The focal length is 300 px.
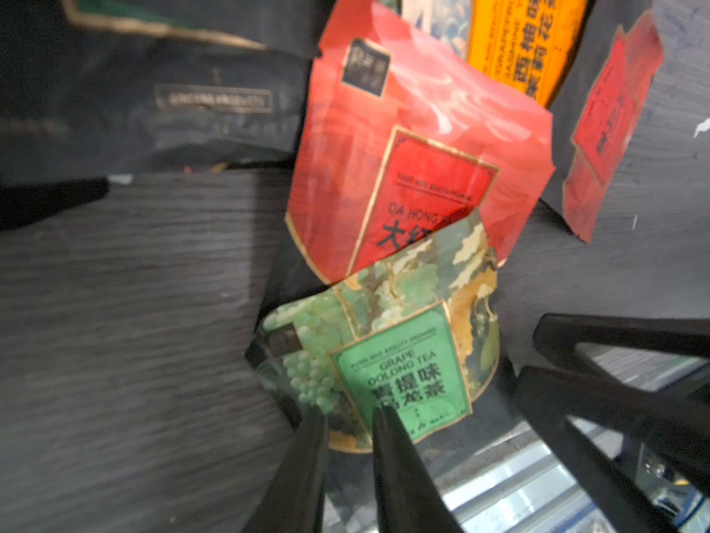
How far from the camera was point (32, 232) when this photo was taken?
58mm

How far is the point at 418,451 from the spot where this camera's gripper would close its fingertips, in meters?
0.028

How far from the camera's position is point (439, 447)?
10.6 cm

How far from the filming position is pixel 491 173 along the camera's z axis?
8.3 centimetres

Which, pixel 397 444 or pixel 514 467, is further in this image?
pixel 514 467

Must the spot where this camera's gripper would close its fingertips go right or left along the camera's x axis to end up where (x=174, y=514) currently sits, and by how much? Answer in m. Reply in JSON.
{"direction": "left", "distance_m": 0.046}

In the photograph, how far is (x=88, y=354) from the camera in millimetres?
66

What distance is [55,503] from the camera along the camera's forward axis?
0.068m

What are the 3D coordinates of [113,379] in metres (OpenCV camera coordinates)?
(-0.058, 0.025, 0.069)

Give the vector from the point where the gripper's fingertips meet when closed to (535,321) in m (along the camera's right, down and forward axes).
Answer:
(0.089, -0.024, 0.048)

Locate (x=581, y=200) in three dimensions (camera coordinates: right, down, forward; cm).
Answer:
(9.5, -2.6, 13.0)

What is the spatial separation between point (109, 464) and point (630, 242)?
0.243 meters

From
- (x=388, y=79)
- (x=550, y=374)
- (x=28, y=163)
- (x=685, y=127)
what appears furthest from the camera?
(x=685, y=127)

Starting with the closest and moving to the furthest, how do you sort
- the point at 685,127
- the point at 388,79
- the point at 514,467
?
the point at 388,79
the point at 514,467
the point at 685,127

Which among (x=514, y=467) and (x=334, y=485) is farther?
(x=514, y=467)

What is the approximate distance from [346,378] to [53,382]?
0.068m

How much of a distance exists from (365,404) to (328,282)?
3.7cm

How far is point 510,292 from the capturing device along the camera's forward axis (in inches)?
5.21

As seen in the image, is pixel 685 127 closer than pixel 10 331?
No

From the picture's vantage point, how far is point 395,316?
8.1 cm

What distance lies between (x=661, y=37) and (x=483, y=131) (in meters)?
0.162

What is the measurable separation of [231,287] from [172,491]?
0.055 m

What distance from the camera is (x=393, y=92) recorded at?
6.5cm

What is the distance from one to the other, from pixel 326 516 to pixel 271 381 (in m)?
0.059

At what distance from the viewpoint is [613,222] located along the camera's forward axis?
0.161m

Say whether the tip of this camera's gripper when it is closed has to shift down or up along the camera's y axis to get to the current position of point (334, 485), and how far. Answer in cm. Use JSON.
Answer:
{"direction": "down", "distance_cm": 1.8}

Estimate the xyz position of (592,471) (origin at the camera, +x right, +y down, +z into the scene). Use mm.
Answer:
(68, 55, 91)
